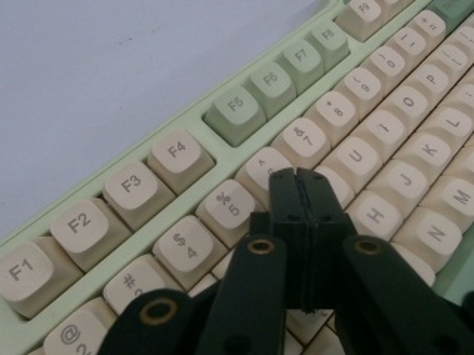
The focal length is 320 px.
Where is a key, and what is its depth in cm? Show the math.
Position in the image: (33, 274)
Edge pixels: (13, 249), (53, 298)
Apparent size = √((53 − 13)² + (298 − 249)²) = 63 px
True size ≈ 1.8 cm
Depth = focal length × true size / apparent size = 320 × 1.8 / 63 = 9.1 cm
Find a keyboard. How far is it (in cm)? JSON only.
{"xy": [408, 98], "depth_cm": 13.6}
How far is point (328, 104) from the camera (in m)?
0.13
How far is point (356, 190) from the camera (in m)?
0.12
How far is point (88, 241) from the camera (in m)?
0.10
